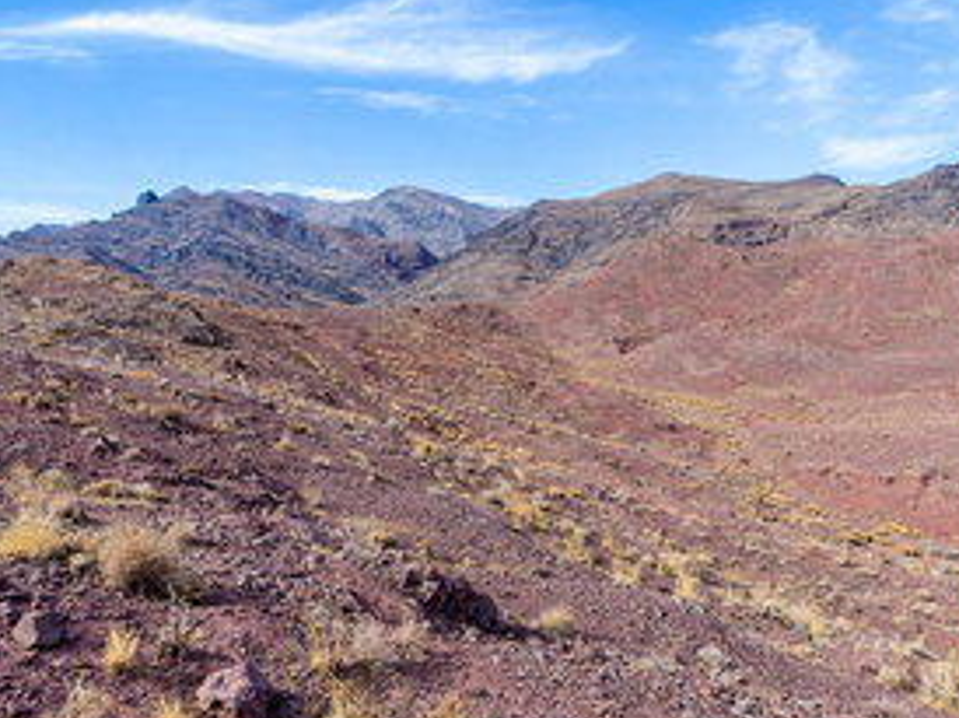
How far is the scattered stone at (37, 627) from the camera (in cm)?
414.1
